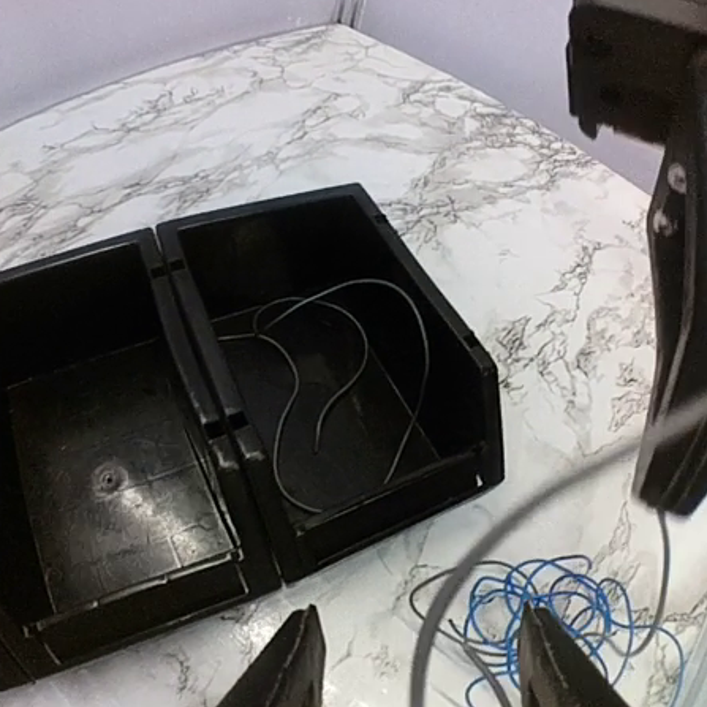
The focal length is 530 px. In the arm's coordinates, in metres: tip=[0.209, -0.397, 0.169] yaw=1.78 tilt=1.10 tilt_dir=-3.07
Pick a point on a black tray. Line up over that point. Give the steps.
Black tray: at (236, 260)
Spot straight below the gripper: (336, 675)
Gap right in the image ≈ -0.075 m
Gap up in the image ≈ 0.200 m
Image right, in the arm's axes = (cos(yaw), sin(yaw)) = (cos(1.78), sin(1.78)) = (-0.208, 0.978)
Image up, in the arm's axes = (-sin(yaw), cos(yaw)) = (-0.978, -0.208)
Move = gap right × image right + gap up × image up = -0.075 × (-0.208, 0.978) + 0.200 × (-0.978, -0.208) = (-0.180, -0.115) m
Target = tip + move = (0.209, -0.397) + (-0.180, -0.115) = (0.029, -0.512) m
Length of the move = √((-0.180)² + (-0.115)²) = 0.214 m
Lined up before moving (within 0.02 m)? 0.214 ≥ 0.02, so no
